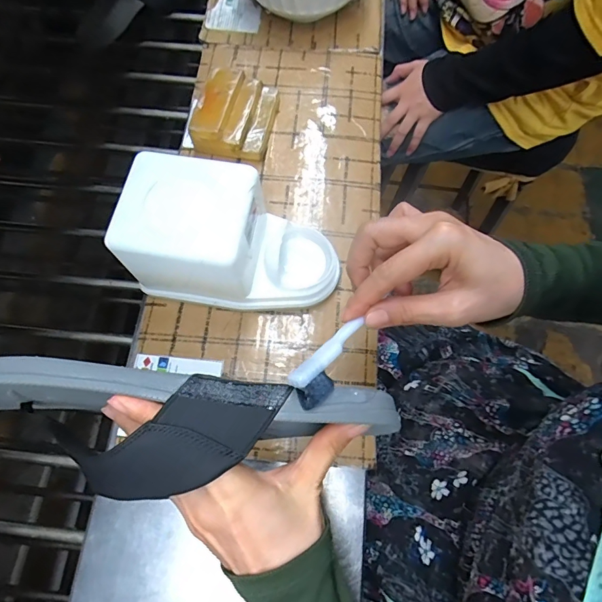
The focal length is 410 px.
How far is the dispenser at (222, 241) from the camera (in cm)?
37.6
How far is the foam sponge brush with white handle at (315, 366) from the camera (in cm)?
24.2
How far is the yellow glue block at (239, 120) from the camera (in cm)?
47.7
